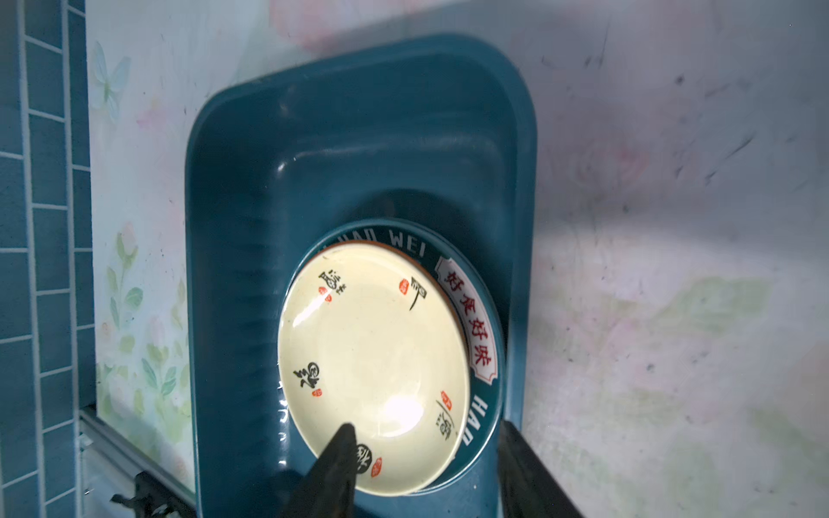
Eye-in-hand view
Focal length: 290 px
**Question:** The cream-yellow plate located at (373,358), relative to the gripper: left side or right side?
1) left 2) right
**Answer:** 1

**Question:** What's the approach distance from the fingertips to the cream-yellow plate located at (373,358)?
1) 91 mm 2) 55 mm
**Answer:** 1

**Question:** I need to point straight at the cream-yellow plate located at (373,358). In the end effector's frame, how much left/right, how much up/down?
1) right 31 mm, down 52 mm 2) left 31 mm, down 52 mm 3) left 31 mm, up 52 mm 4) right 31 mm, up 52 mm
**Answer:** 2

